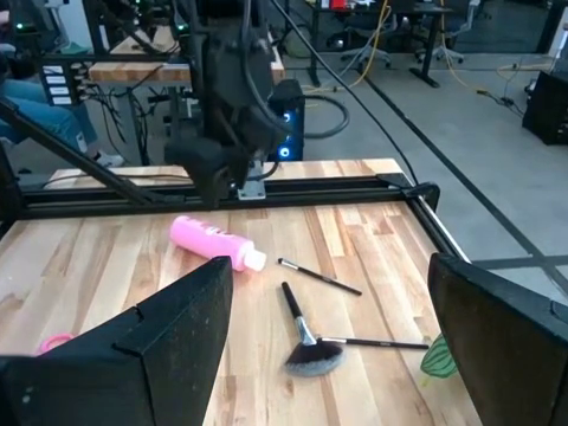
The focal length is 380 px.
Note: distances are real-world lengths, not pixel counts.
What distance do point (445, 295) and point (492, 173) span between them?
2.961 m

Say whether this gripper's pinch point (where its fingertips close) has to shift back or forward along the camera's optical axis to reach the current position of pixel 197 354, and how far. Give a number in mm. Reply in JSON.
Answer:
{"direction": "back", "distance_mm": 26}

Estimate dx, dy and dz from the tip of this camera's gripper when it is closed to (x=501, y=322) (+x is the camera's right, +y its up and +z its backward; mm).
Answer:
(30, -5, 30)

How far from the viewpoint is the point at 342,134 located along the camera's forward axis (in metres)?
3.148

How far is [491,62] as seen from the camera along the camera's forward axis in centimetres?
498.6

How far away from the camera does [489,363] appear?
84 mm

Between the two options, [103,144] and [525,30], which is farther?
[525,30]

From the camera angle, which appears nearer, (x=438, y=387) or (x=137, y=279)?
(x=438, y=387)

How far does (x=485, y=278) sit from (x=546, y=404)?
0.095 ft

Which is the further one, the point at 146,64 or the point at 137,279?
the point at 146,64

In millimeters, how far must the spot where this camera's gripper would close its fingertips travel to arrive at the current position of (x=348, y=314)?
440

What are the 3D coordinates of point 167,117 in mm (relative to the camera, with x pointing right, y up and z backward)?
(-884, 726, -2982)

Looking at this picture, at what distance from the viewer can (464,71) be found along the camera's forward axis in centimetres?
479.8

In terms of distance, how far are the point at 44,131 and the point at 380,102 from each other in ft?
11.930

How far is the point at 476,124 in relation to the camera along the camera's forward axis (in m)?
3.420

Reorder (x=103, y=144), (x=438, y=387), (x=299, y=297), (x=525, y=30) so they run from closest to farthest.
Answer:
(x=438, y=387)
(x=299, y=297)
(x=103, y=144)
(x=525, y=30)

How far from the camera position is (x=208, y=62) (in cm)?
37.3

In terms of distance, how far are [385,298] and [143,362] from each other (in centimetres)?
52.4

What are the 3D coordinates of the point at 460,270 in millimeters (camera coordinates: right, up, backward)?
(46, -15, -97)

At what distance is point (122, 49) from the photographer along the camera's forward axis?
5.741 ft

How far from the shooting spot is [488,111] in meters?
3.719

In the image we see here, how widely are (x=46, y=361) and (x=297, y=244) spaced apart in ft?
2.003

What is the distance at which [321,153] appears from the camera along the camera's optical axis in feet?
9.316

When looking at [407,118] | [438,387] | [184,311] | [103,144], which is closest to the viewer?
[184,311]

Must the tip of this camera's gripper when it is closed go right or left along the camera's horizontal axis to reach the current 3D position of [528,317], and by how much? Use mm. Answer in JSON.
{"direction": "right", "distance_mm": 30}

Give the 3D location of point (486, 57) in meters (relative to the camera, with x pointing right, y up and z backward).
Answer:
(2.810, 2.153, -5.157)

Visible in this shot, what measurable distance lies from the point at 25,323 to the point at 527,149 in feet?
11.318
